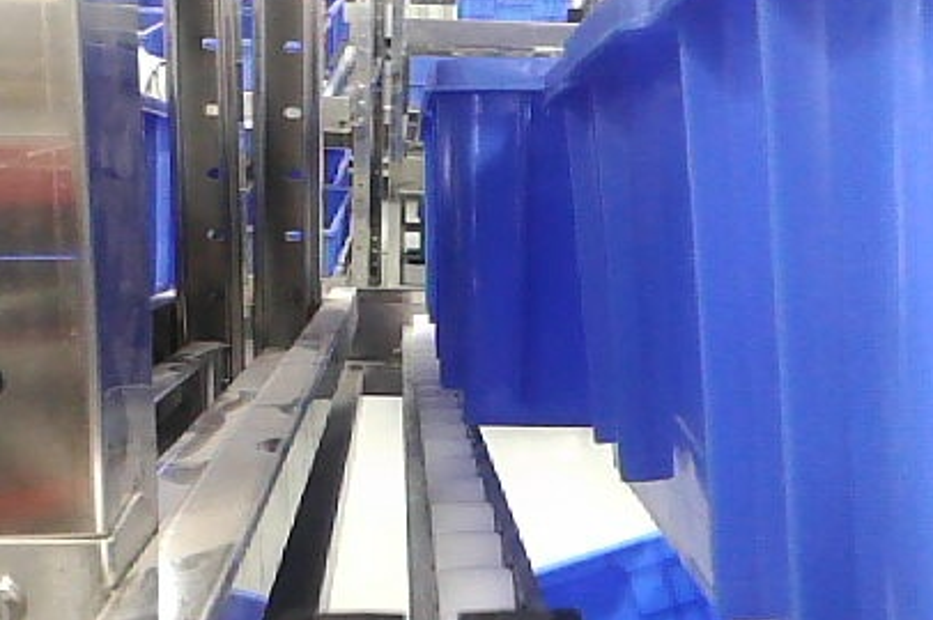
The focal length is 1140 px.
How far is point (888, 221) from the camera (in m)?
0.176
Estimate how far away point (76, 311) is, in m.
0.240
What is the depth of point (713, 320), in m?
0.254
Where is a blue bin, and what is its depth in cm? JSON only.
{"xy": [497, 210], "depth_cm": 52.4}
